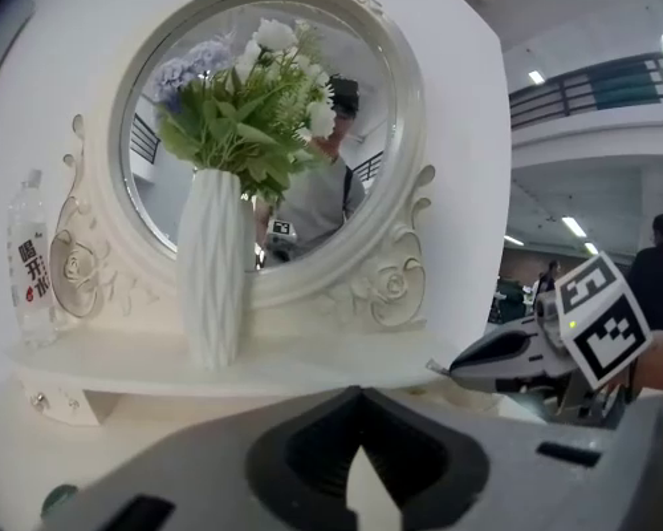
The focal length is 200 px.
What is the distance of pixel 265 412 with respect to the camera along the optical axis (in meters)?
0.065

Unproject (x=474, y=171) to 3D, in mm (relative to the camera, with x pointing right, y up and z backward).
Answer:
(336, 240, -396)

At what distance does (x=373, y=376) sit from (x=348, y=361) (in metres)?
0.043

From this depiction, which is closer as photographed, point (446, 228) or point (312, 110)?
point (312, 110)

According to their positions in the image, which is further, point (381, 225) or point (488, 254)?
point (488, 254)

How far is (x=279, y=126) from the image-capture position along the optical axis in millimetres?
186

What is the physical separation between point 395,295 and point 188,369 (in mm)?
310

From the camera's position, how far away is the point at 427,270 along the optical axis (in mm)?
377

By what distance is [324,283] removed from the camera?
296 millimetres

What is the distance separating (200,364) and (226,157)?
0.224 m

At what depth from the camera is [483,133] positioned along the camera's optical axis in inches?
15.68

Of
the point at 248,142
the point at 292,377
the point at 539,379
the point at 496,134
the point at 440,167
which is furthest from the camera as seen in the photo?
the point at 496,134

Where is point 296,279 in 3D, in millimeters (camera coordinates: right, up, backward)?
(-50, -19, -283)

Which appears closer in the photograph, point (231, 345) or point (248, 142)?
point (248, 142)

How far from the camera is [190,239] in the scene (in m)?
0.177

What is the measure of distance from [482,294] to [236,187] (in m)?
0.605

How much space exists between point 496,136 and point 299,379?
761 mm

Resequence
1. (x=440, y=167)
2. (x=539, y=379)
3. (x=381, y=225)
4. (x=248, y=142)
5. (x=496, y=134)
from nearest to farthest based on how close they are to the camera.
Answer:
1. (x=539, y=379)
2. (x=248, y=142)
3. (x=381, y=225)
4. (x=440, y=167)
5. (x=496, y=134)

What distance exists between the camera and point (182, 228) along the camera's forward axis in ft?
0.597

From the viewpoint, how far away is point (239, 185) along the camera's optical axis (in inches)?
8.15

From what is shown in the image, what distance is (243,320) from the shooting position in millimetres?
277

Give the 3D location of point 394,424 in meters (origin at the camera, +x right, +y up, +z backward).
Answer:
(0.023, -0.061, -0.060)

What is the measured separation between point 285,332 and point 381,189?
273 millimetres
